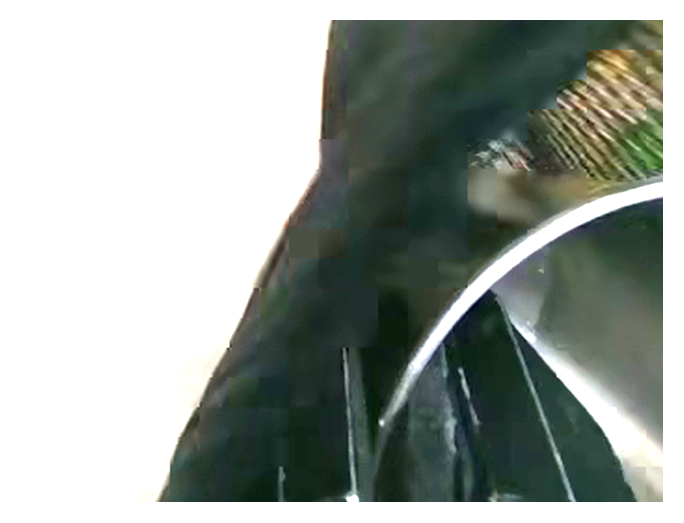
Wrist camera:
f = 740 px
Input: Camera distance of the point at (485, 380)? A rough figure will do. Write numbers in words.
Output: sixty-five millimetres
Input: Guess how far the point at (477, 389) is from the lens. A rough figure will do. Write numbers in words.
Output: sixty-five millimetres
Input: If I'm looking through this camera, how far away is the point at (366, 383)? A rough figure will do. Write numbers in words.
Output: sixty-six millimetres
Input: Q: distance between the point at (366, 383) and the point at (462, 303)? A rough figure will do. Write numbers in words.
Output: eleven millimetres
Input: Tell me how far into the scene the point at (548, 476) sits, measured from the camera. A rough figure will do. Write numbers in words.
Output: sixty-one millimetres
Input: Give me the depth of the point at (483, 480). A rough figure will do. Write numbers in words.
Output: sixty-one millimetres
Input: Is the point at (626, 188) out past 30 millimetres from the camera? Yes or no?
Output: yes
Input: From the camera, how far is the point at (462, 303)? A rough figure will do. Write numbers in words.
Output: sixty-five millimetres
